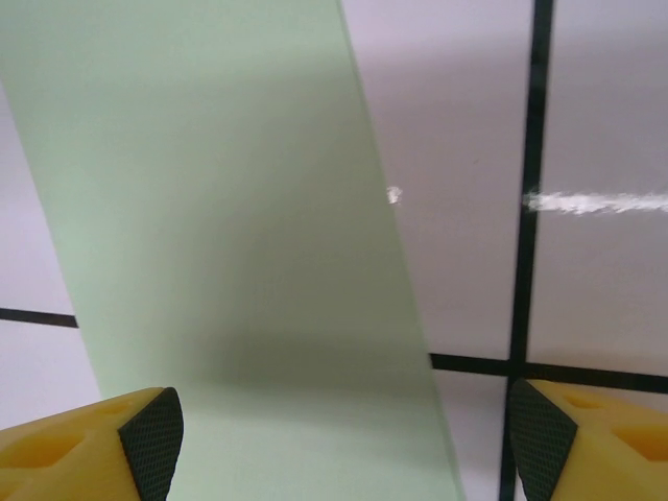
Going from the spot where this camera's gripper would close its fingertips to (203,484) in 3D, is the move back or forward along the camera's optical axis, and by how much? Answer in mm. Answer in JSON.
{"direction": "forward", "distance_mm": 29}

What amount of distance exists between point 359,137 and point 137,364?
9.2cm

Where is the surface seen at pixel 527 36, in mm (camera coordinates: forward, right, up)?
(81, 38, 43)

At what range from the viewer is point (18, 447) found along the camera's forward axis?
67 mm

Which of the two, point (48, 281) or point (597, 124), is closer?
point (597, 124)

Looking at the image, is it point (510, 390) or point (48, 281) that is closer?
point (510, 390)

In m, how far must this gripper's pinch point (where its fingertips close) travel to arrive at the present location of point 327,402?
0.014

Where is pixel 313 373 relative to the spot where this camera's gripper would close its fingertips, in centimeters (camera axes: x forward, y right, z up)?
(1.3, -0.7, 0.4)

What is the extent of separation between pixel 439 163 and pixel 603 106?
32 mm

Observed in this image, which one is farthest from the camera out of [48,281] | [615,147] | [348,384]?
[48,281]

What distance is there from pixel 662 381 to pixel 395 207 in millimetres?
66

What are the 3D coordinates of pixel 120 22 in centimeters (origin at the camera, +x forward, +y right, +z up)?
(10.5, -5.5, 6.0)

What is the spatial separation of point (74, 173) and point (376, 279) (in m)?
0.091

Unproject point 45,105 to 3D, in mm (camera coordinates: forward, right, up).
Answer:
(115, -82, 42)

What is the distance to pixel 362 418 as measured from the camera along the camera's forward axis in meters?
0.104

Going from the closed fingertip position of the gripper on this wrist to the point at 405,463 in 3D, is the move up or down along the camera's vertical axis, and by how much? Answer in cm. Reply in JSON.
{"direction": "down", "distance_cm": 1.8}

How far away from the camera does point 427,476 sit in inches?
4.02

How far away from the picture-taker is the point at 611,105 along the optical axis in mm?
79

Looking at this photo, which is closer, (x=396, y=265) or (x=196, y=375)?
(x=396, y=265)

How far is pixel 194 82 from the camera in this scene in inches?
4.02

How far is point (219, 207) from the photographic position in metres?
0.106

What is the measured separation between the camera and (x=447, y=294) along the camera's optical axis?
0.094 metres

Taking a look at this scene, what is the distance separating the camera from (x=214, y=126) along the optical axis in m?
0.102

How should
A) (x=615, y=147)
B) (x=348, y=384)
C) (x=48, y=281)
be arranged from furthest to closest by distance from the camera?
(x=48, y=281) → (x=348, y=384) → (x=615, y=147)

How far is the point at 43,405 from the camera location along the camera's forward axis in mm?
135

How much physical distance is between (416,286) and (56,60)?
4.49 inches
